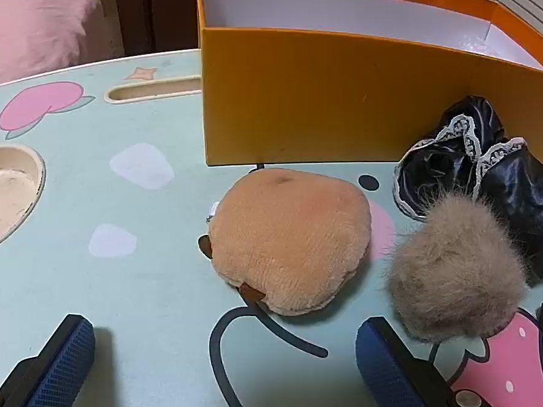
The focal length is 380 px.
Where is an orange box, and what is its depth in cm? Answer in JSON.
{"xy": [325, 63], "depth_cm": 12.6}
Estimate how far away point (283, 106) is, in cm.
14.3
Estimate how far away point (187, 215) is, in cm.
15.1
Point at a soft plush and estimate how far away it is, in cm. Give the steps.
Pixel: (288, 235)
Edges: (226, 192), (353, 273)
Span in the image = √((353 − 226)² + (273 − 192)²) = 151 px
Physical span ≈ 4.8 cm
Depth = focal length × physical span / span in the image = 380 × 4.8 / 151 = 12.1 cm
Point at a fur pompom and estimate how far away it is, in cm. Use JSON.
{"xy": [456, 276], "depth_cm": 8.8}
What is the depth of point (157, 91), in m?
0.21
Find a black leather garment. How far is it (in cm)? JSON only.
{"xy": [466, 154], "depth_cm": 13.1}
